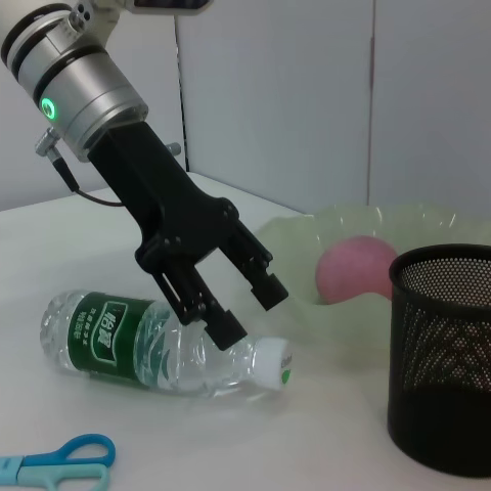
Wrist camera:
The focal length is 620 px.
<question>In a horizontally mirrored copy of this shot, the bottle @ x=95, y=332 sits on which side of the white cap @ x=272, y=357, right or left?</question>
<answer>Right.</answer>
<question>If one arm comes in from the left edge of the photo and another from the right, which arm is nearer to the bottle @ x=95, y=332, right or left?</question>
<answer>Left.</answer>
